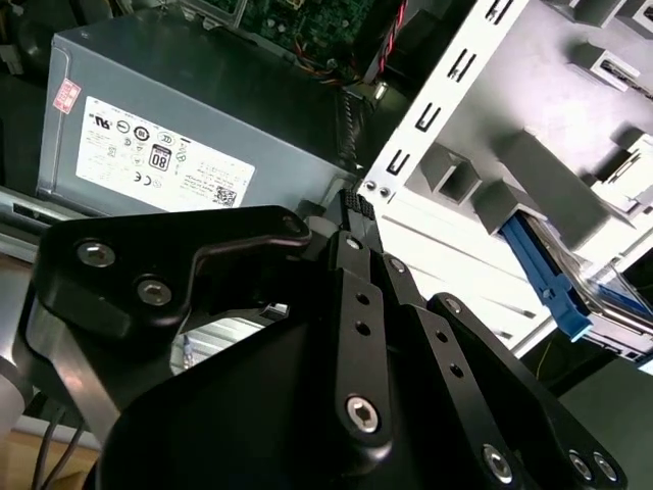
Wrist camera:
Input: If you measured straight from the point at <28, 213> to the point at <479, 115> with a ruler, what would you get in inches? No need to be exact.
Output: 12 inches.
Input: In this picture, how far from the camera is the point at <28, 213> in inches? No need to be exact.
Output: 8 inches.
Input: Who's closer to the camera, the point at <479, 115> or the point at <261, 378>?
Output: The point at <261, 378>.
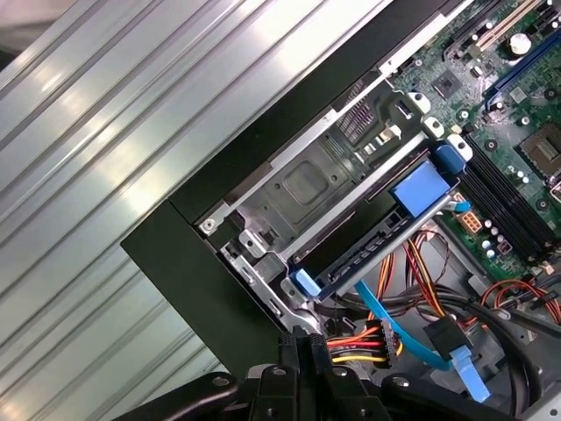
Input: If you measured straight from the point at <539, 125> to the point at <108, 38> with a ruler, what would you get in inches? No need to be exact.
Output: 17 inches.
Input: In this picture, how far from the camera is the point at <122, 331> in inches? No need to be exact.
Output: 14 inches.
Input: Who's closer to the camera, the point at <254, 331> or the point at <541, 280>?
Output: The point at <254, 331>.
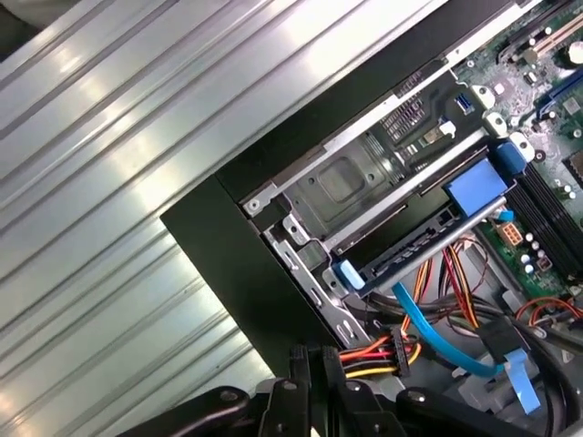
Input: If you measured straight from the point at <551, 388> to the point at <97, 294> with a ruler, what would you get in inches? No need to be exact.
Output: 15 inches.
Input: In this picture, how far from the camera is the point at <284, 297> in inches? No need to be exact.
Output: 7 inches.
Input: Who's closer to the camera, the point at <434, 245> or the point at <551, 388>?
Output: The point at <434, 245>.
